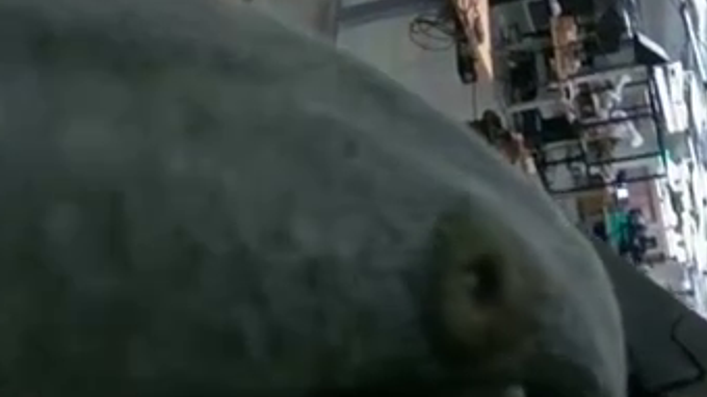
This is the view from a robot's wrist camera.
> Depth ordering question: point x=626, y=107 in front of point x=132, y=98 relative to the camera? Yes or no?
no
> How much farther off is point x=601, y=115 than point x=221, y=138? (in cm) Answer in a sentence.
It's 472 cm deeper.
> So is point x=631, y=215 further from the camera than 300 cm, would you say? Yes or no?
yes
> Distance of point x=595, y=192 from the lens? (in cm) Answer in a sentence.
Point x=595, y=192 sits about 483 cm away.
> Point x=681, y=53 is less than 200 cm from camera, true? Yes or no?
no
